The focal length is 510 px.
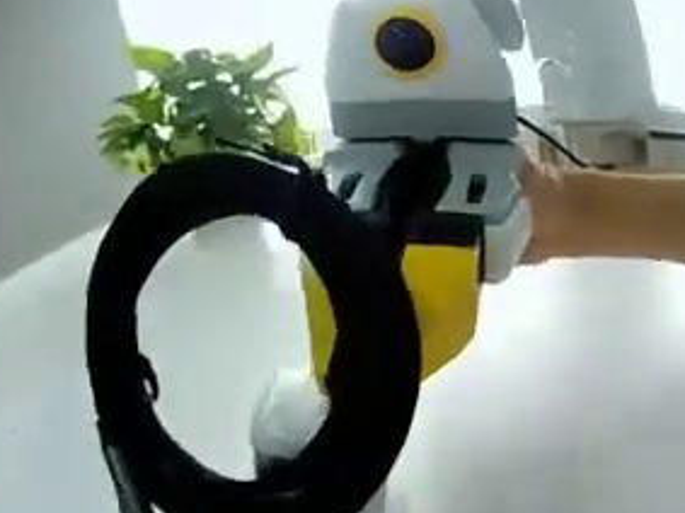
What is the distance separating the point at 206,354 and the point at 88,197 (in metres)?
2.150

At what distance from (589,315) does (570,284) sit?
0.064 m

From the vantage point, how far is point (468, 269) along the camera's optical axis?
0.436ft

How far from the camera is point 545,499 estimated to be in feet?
0.585

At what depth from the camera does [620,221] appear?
25.3 centimetres

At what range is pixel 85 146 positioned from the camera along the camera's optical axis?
2.130 metres

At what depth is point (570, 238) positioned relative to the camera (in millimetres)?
243

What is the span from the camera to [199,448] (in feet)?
0.803

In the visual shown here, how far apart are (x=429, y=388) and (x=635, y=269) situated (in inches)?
10.66

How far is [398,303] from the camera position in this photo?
99 mm

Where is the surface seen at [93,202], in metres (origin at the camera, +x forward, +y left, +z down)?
(2.199, 1.131, -0.302)

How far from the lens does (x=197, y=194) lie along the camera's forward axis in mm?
107

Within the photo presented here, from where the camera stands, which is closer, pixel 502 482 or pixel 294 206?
pixel 294 206

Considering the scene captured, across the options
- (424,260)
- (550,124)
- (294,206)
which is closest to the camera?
(294,206)

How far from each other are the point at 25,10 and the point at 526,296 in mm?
2533

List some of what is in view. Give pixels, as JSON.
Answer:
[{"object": "coiled black charger cable", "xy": [257, 356]}]

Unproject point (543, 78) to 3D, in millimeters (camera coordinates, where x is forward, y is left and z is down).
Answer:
(2046, -900, -816)

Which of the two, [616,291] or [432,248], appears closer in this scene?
[432,248]
